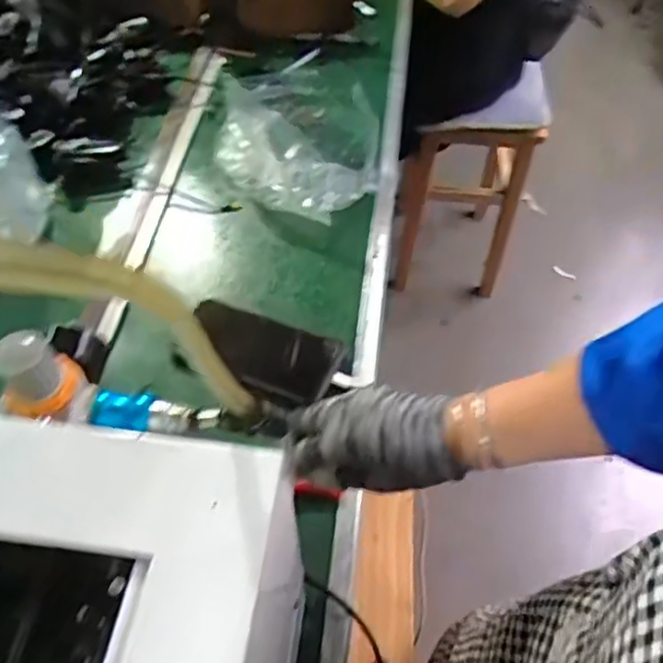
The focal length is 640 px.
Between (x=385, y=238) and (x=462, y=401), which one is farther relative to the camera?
(x=385, y=238)

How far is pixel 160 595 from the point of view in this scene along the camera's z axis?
263 millimetres

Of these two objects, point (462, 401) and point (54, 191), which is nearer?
point (462, 401)

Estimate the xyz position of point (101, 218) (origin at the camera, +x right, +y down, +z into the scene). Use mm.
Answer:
(-281, -138, 790)

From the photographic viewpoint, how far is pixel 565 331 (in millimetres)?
1677

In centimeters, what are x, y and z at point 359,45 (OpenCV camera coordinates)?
(4.4, -44.4, 100.1)

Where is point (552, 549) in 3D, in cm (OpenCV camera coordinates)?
(47.0, 46.2, 137.0)

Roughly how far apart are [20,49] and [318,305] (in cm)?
58.3

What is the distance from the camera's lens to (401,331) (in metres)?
1.700

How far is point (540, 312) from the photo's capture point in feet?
5.481

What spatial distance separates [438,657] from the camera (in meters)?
0.677

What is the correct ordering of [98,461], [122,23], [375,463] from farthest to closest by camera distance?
[122,23] → [375,463] → [98,461]

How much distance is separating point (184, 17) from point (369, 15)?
0.995ft

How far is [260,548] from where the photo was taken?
10.77 inches

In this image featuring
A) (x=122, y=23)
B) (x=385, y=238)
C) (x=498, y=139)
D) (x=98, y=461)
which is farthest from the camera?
(x=498, y=139)

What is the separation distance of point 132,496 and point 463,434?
0.788ft

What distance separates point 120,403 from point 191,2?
0.826m

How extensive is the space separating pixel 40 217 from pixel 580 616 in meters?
0.669

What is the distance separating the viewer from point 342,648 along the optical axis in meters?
0.497

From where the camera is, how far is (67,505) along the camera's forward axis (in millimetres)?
285

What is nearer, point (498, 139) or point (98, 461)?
point (98, 461)

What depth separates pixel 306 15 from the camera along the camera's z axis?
1022mm

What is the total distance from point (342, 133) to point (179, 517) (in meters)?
0.599
